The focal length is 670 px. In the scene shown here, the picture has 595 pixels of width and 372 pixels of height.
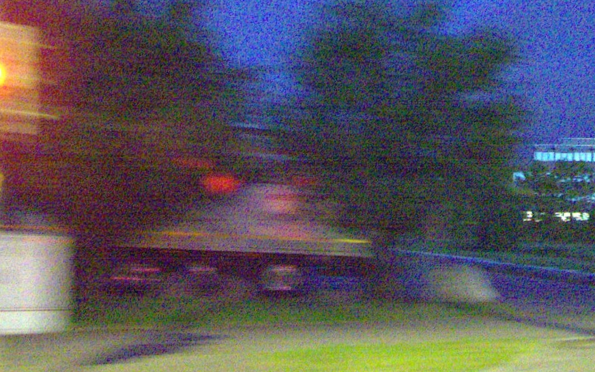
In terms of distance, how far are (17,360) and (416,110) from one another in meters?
8.01

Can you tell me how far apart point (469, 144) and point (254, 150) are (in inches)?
176

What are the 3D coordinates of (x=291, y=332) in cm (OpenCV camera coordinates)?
(-10, 243, 1172)

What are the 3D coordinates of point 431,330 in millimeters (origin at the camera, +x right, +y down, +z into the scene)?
(2436, 2520, 11944)

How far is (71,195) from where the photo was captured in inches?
476

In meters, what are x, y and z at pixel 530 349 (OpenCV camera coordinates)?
(3.53, 2.38, 9.69)

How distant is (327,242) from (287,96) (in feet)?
12.1

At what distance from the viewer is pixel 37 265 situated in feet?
34.7

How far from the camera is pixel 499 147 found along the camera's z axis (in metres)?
13.6

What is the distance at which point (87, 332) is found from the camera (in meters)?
11.2

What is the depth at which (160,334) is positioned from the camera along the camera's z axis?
11.3 meters

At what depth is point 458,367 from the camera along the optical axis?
838 centimetres

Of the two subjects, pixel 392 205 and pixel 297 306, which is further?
pixel 297 306

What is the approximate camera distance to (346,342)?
1040 cm

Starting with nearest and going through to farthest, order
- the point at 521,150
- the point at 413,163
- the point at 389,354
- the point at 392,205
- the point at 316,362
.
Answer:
the point at 316,362 → the point at 389,354 → the point at 392,205 → the point at 521,150 → the point at 413,163

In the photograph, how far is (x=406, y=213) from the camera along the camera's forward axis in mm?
13058

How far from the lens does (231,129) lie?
39.4ft

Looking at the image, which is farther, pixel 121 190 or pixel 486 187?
pixel 486 187

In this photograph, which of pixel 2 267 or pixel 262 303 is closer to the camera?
pixel 2 267

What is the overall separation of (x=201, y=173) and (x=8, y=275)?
3111 mm

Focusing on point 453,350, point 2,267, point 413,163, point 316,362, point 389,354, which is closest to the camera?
point 316,362

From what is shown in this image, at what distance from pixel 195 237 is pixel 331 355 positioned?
802cm

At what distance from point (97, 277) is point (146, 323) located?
2.67 m
